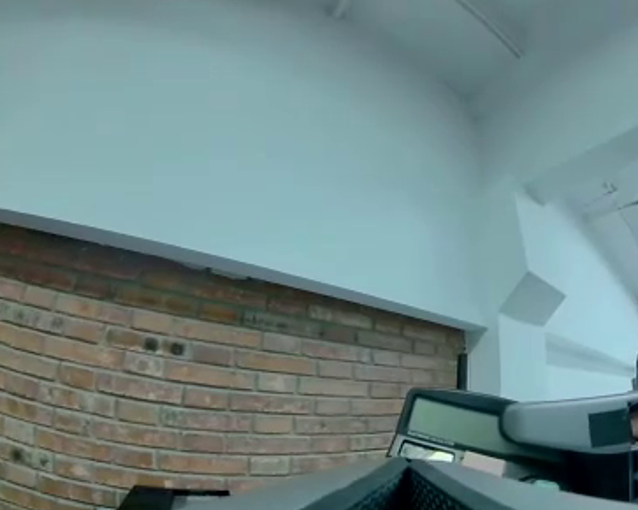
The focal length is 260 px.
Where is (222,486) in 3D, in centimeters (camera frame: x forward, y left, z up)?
(54.5, 30.3, -56.7)

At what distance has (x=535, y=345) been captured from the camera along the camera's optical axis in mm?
871

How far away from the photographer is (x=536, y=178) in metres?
1.025

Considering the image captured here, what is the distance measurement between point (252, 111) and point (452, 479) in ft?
3.432

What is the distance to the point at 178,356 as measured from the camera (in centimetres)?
67.2

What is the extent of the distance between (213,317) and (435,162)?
1.110 m

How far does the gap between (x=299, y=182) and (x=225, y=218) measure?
0.252 metres

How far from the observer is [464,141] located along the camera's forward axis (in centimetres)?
141.2

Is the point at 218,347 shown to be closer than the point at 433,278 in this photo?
Yes

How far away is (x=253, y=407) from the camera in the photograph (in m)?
0.666

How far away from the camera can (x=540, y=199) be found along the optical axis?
3.624ft

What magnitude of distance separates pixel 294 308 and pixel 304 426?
1.161 feet

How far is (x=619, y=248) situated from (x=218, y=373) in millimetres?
4570

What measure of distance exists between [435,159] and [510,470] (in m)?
1.318

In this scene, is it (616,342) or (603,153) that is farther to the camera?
(616,342)

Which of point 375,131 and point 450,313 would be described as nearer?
point 450,313

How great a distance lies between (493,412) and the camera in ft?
0.419

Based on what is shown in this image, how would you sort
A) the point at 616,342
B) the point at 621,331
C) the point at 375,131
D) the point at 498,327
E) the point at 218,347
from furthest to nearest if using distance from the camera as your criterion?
the point at 621,331
the point at 616,342
the point at 375,131
the point at 498,327
the point at 218,347

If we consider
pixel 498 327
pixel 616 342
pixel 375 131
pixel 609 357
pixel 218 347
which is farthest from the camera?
pixel 616 342

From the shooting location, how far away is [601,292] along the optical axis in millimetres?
1732

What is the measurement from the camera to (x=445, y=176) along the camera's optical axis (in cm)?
117.7

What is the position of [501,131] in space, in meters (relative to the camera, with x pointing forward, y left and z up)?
(1.339, -1.007, 0.817)

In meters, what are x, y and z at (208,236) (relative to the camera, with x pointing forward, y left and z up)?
(0.693, 0.274, 0.052)
